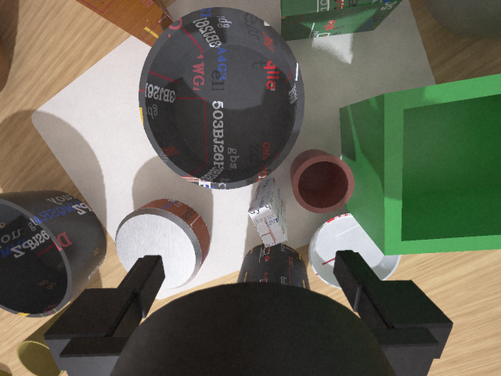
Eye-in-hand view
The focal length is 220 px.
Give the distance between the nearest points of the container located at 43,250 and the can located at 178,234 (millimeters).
32 millimeters
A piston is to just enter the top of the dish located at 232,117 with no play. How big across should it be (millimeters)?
105 millimeters
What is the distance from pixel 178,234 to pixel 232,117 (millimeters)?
112 millimeters
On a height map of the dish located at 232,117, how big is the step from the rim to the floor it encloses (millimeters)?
39 millimeters
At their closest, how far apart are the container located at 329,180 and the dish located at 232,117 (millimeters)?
11 millimeters
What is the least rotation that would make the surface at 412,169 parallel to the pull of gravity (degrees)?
90°
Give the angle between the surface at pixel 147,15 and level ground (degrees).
90°
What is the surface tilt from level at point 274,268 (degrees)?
90°
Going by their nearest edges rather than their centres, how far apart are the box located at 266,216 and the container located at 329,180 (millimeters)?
13 millimeters
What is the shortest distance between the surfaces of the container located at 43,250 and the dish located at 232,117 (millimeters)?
121 millimeters
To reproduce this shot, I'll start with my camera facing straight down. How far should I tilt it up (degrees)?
17°
